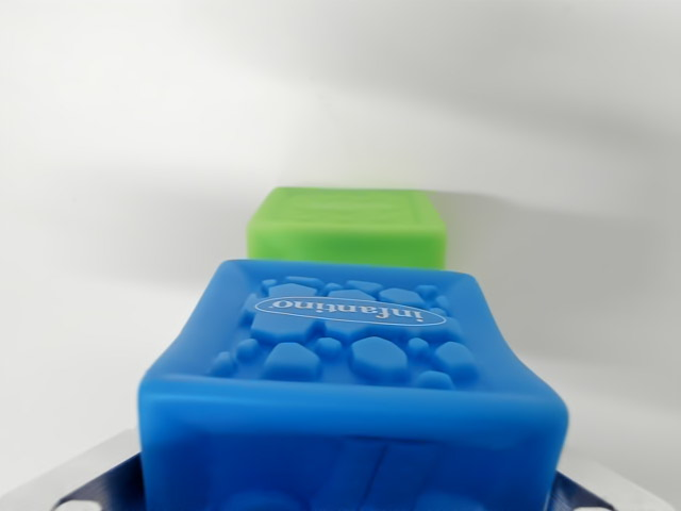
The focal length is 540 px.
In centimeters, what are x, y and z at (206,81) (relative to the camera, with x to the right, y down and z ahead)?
(-4.8, -5.9, 18.3)

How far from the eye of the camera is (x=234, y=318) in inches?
3.50

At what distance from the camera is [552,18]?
0.577 feet

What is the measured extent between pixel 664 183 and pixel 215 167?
0.158 m

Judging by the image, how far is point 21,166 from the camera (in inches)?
7.53

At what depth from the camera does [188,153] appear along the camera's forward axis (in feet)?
0.621

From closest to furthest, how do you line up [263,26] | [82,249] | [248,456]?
[248,456], [263,26], [82,249]

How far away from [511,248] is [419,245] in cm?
6.7

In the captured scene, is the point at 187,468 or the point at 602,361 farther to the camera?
the point at 602,361

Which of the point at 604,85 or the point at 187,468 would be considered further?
the point at 604,85

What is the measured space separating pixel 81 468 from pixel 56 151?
0.467ft

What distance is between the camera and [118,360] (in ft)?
0.695

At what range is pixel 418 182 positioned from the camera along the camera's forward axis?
191 mm

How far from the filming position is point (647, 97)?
0.182 meters

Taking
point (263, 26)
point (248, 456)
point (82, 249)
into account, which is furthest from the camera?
point (82, 249)

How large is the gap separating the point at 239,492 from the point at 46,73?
16.7cm

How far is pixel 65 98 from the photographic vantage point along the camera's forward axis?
7.27 inches

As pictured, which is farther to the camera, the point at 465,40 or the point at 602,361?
the point at 602,361

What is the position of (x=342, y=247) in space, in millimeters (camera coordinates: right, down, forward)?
(-2, -3, 145)

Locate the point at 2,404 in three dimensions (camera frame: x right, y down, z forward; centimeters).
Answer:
(-13.9, 5.9, 21.8)

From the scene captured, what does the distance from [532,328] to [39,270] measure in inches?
7.33

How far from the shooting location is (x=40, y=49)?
180 mm

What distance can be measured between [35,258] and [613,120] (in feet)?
0.694
